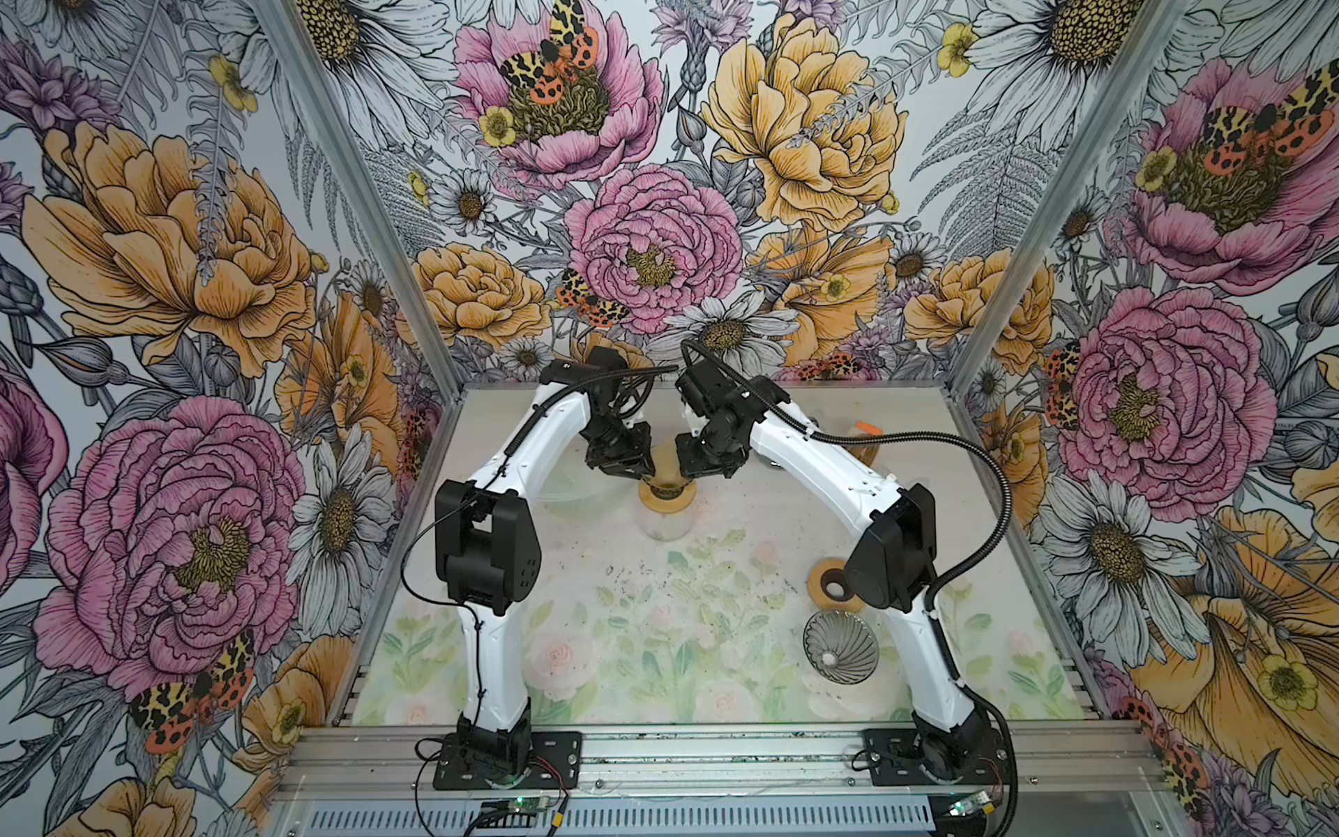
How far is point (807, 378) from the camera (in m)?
1.30
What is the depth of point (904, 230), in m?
1.00
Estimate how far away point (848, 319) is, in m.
1.15
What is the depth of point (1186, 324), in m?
0.72
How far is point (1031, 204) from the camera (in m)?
0.96
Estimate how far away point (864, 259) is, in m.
1.04
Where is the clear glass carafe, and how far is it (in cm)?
(664, 527), 100.5 cm
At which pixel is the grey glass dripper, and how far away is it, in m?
(840, 644), 0.829 m
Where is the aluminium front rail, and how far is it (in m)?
(1117, 758), 0.765 m
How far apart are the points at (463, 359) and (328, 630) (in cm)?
63.2
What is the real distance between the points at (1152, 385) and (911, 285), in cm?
45.3
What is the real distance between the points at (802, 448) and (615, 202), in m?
0.62
